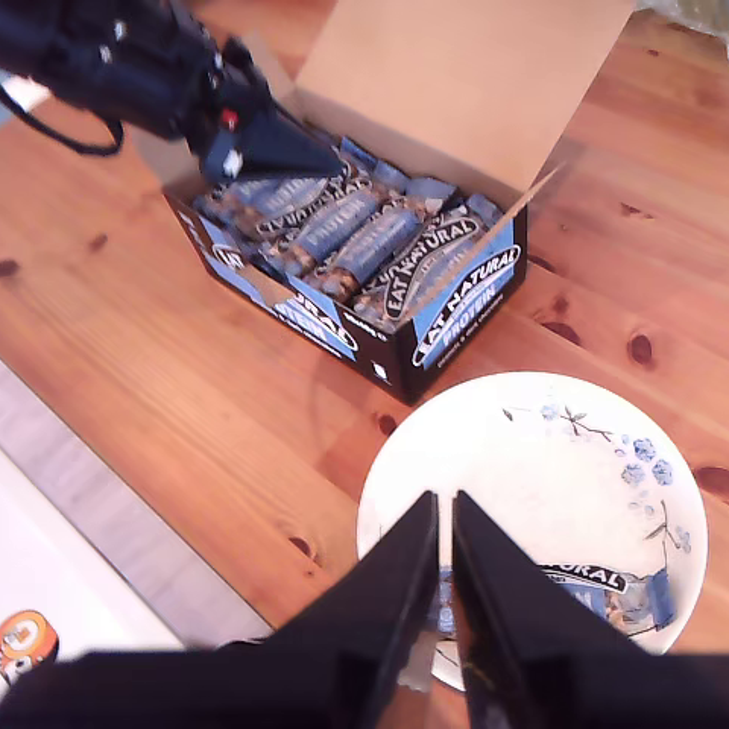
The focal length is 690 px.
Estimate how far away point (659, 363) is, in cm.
48.0
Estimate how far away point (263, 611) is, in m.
0.415
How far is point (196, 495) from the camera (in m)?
0.463
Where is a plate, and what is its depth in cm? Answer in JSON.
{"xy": [515, 457], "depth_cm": 44.3}
